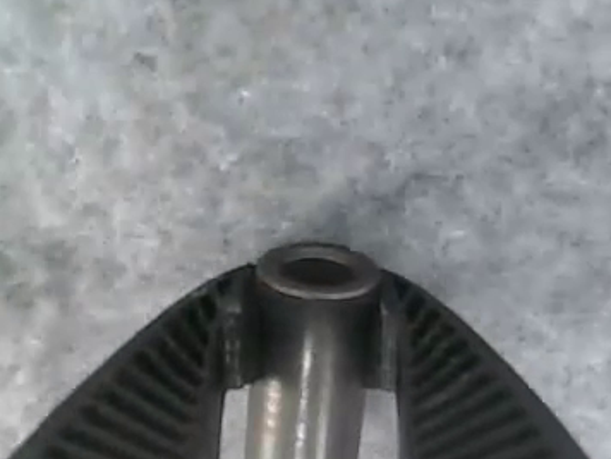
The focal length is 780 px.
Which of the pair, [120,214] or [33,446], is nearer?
[33,446]

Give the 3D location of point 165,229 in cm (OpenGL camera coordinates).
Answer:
(-2.2, 0.0, -12.6)

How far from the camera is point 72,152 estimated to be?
0.122m

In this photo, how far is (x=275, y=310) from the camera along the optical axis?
0.364 ft

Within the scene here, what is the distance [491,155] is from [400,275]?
24mm

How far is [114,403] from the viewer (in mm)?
98

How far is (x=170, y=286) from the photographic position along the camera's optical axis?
0.426 ft

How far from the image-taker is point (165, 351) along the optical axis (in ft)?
0.353

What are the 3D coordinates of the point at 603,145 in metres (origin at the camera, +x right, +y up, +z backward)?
(0.043, 0.012, -0.111)

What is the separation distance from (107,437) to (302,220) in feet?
0.144

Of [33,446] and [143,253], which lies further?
[143,253]

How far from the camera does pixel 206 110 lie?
0.116 metres

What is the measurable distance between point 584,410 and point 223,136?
7.4 centimetres

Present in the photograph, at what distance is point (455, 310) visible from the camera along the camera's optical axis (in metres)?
0.125

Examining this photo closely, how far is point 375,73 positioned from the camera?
110mm

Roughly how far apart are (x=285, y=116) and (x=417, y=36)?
0.023 meters

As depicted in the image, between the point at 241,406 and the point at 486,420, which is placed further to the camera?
the point at 241,406

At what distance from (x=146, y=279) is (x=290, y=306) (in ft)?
0.104

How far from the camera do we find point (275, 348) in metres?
0.114

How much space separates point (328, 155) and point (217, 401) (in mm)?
38

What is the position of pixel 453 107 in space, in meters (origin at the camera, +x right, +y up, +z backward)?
(0.022, 0.018, -0.111)
